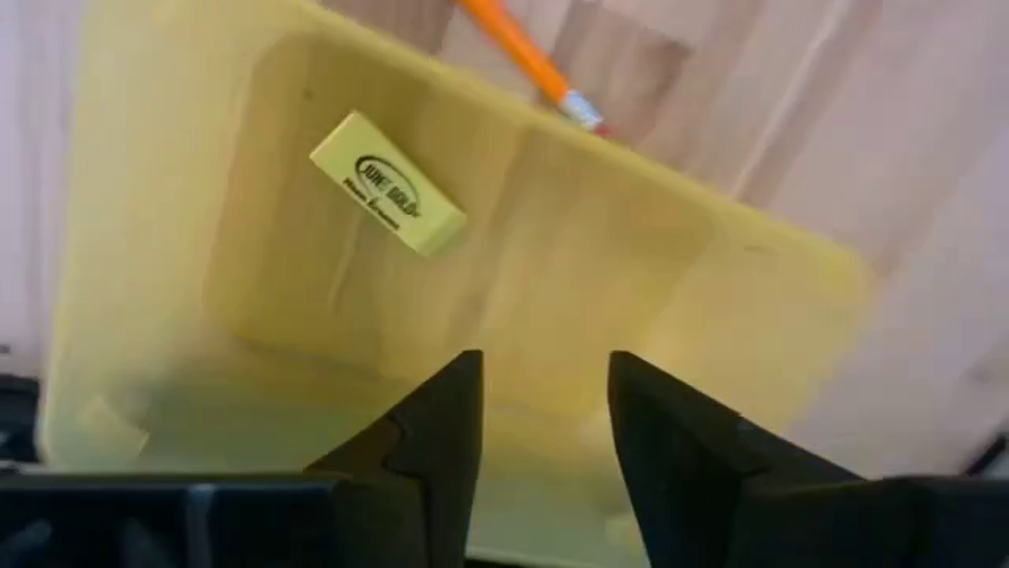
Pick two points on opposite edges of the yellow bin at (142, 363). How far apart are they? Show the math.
True span ~ 32.0 cm
Edge pixels: (68, 211), (838, 367)
Apparent span = sqrt((838 - 68)**2 + (367 - 211)**2) = 786 px
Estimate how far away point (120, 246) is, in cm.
16.6
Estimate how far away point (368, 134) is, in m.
0.155
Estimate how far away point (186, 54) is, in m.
0.146
